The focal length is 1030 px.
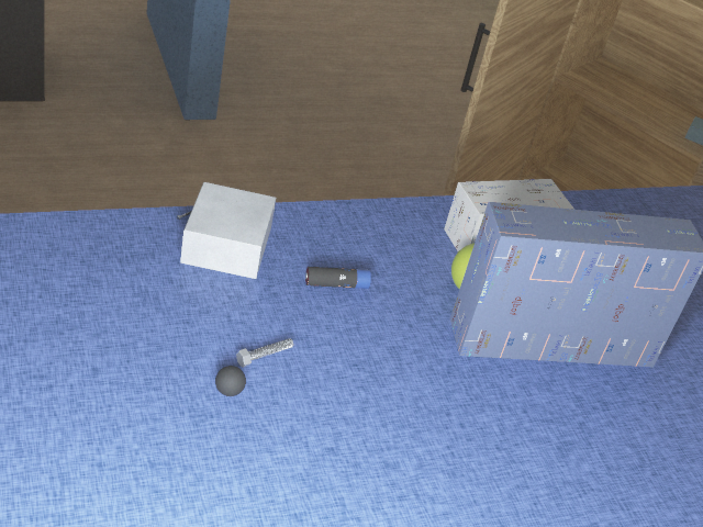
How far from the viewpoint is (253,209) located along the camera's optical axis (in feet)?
3.770

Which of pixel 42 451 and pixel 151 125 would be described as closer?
pixel 42 451

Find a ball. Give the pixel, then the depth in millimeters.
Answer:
(230,381), 967 millimeters

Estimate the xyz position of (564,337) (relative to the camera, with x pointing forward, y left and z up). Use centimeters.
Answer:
(109.0, -22.5, -7.8)

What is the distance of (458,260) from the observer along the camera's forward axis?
115.0 cm

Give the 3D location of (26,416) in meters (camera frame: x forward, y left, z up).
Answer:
(0.923, 0.291, -0.137)

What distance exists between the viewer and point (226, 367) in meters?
0.978

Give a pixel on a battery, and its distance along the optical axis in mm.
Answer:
(337, 277), 1129 mm

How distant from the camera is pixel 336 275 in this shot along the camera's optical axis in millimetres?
1129

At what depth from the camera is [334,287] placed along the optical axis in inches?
44.97

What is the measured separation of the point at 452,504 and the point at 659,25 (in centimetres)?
144.1

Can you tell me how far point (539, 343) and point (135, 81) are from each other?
1.932m

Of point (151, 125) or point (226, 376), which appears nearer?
point (226, 376)

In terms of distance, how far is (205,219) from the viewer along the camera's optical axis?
1119 mm

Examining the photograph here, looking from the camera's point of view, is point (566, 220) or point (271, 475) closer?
point (271, 475)

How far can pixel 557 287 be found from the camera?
104.2 cm

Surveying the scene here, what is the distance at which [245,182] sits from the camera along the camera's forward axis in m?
2.494

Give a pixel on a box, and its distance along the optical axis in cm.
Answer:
(575, 286), 104.4 cm

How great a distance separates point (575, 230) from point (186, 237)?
1.336ft

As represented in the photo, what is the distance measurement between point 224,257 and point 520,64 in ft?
3.142
